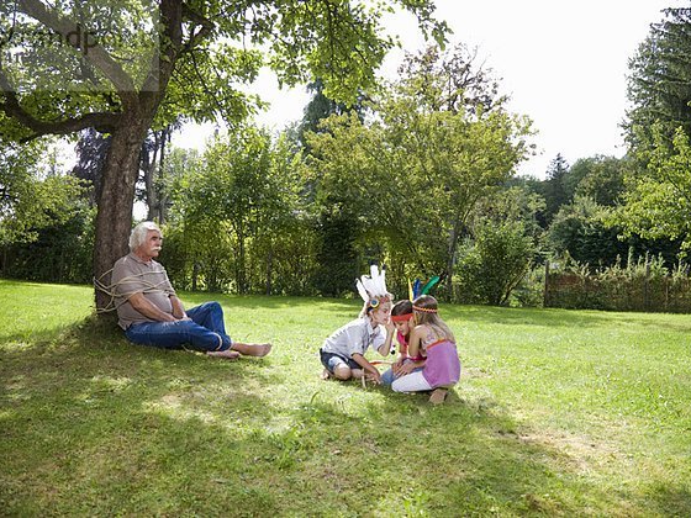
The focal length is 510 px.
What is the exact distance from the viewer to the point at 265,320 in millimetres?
10867

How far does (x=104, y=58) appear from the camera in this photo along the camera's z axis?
6540 millimetres

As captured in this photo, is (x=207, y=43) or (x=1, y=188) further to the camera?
(x=1, y=188)

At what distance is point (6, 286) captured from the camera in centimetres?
1704

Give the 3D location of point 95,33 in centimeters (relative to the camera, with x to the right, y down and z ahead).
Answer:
(-335, -302, 687)

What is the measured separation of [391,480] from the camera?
305cm

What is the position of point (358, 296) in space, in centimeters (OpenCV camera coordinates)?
(51, 149, 2039)

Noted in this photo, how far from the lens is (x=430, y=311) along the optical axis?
16.8 ft

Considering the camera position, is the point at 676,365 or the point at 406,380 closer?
the point at 406,380

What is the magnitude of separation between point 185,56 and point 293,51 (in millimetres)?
1700

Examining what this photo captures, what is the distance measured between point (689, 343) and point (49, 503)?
11.1 metres

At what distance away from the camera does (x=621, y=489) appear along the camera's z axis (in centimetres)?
312

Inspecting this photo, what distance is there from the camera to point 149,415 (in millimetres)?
3930

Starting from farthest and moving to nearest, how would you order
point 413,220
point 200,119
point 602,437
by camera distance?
point 413,220 → point 200,119 → point 602,437

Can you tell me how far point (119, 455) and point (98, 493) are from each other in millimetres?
470

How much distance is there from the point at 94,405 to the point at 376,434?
89.8 inches

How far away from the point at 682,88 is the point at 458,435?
113ft

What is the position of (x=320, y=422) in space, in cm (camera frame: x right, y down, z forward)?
(-20, 127, 399)

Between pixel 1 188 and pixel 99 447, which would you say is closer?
pixel 99 447

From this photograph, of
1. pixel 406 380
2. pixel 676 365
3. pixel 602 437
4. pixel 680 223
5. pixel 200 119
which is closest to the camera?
pixel 602 437

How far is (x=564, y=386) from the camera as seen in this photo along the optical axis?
570 centimetres

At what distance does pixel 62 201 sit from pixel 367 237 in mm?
13288

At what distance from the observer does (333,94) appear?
8.60 metres
